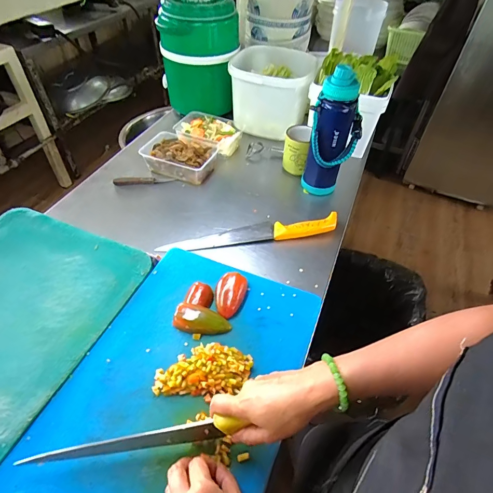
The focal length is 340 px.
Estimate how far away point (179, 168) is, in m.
0.812
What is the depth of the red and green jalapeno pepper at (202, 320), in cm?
53.8
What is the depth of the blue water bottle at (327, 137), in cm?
71.1
